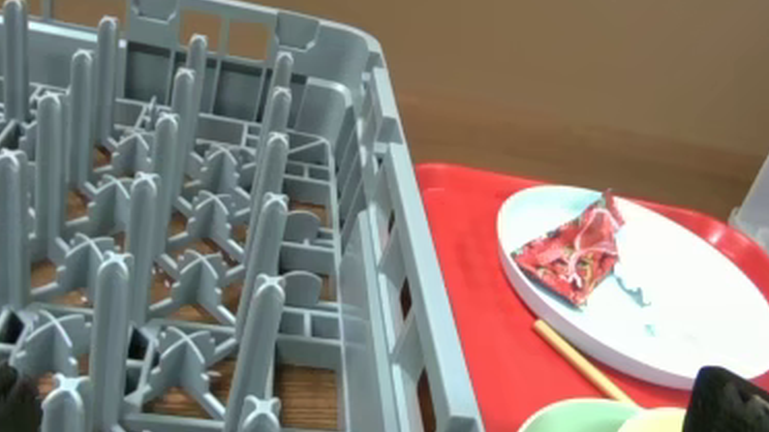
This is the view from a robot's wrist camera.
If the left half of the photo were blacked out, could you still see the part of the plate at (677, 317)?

yes

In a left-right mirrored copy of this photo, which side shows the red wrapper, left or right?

left

